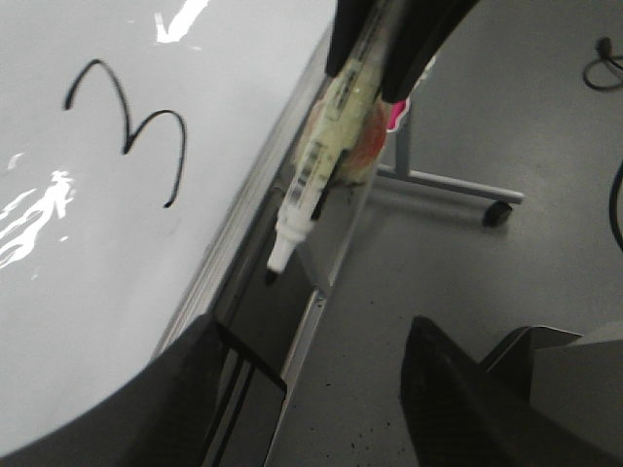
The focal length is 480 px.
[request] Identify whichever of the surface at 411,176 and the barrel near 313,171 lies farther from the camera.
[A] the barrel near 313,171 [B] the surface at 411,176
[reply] B
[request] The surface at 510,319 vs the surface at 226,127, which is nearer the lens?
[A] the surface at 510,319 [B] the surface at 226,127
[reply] B
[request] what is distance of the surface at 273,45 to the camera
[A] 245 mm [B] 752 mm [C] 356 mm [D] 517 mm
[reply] C
